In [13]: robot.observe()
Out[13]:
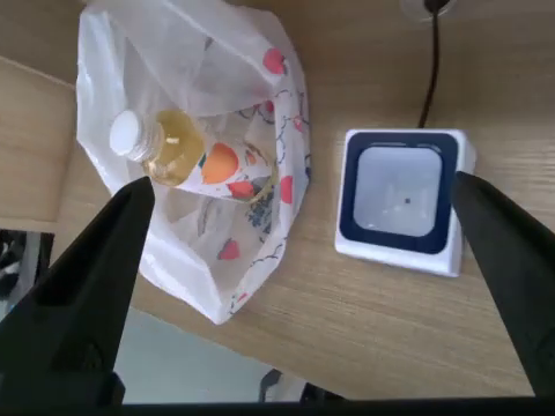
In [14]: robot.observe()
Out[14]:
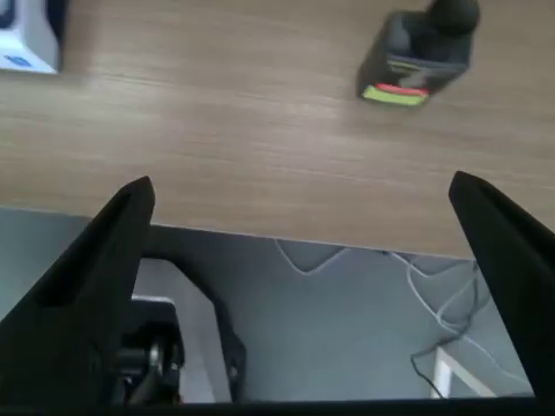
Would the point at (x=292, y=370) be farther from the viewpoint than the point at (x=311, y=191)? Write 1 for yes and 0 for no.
1

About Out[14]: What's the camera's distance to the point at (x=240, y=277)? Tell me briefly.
Maybe 107.2 centimeters.

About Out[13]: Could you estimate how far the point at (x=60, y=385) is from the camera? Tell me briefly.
I'd estimate 6.1 centimeters.

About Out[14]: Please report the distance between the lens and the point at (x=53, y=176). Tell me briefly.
Depth: 35.6 centimeters.

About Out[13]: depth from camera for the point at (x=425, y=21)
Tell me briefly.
36.1 centimeters, roughly.

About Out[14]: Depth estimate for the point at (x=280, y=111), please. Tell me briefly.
Its depth is about 36.1 centimeters.

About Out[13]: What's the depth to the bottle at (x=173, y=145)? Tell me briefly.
The depth is 31.8 centimeters.

